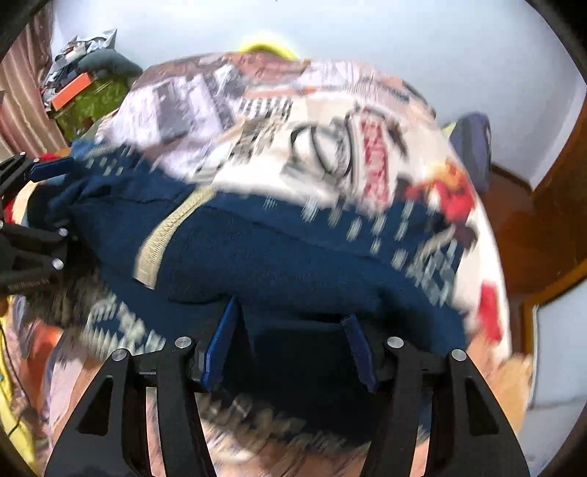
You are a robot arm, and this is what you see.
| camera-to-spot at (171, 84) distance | 34 cm. |
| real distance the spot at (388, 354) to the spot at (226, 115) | 42 cm. |
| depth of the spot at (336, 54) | 82 cm. |
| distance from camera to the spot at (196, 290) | 12 cm. |
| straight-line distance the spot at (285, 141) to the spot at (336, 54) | 99 cm. |
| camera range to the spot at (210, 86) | 35 cm. |
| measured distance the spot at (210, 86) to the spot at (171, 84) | 9 cm. |
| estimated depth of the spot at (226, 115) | 35 cm. |
